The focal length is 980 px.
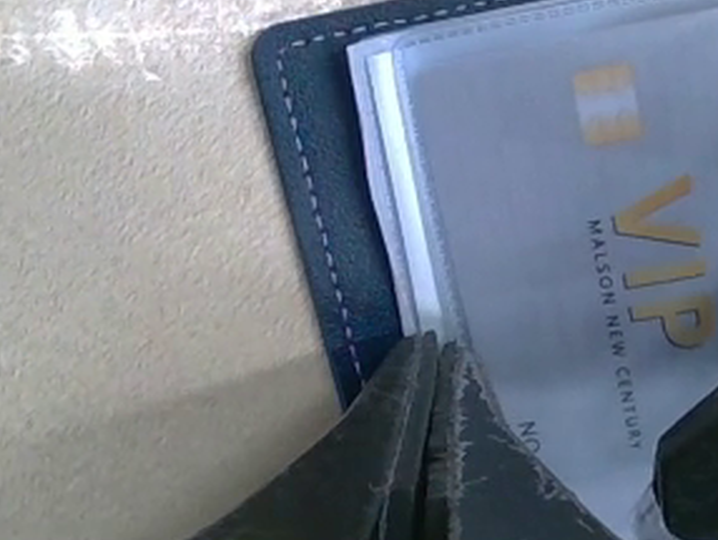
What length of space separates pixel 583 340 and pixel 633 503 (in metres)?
0.029

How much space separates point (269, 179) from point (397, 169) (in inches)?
0.73

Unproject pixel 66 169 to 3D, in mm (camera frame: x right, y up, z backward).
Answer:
(-38, 14, -135)

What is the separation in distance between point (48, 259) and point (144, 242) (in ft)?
0.040

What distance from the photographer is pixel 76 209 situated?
136 mm

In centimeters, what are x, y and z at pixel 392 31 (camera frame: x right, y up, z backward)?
(0.5, 3.5, -14.4)

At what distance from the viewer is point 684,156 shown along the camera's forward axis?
13.7 centimetres

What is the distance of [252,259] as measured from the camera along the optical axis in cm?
14.5

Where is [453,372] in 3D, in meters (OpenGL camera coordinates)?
(0.013, -0.013, -0.130)

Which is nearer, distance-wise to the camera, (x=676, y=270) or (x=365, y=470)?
(x=365, y=470)

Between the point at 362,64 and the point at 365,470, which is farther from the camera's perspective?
the point at 362,64

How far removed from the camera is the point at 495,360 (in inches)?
5.90

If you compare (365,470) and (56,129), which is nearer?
(365,470)

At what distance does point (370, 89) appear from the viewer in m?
0.141

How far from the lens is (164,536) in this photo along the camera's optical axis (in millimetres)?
146

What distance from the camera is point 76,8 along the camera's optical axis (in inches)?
5.24

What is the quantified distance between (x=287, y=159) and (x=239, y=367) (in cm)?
3.1

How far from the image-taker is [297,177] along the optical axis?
0.144 metres

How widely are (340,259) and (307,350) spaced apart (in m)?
0.014

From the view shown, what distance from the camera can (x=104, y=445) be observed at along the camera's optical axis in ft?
0.464
